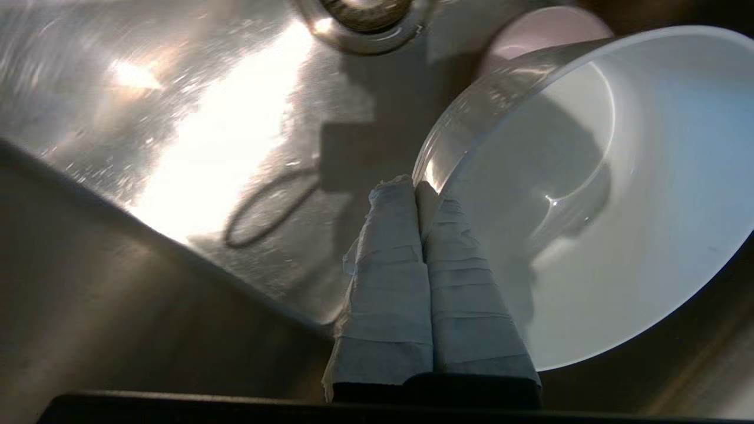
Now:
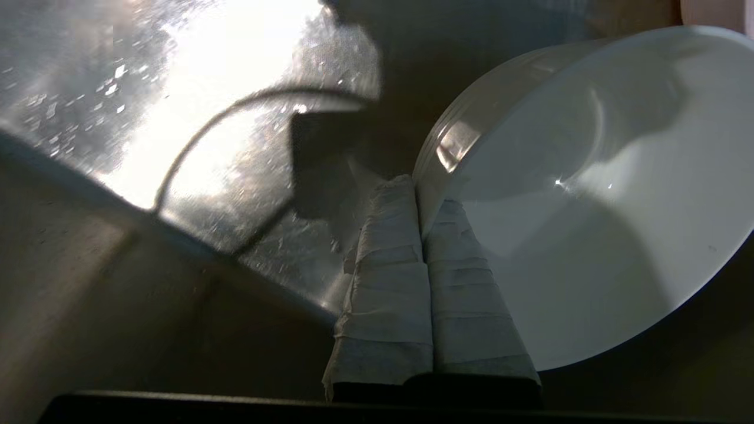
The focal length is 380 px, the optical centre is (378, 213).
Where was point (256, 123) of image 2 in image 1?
[247, 183]
